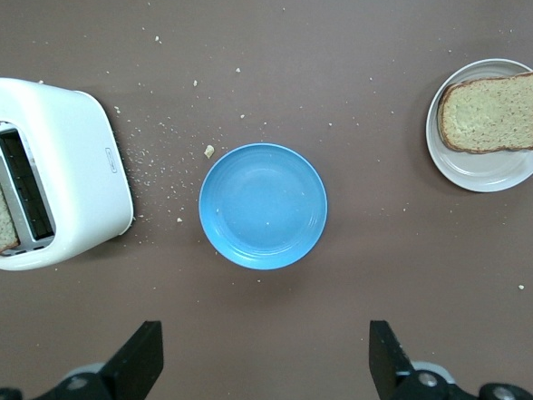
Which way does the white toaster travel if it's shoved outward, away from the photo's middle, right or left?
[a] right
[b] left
[b]
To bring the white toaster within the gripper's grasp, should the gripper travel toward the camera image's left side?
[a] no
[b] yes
[b]
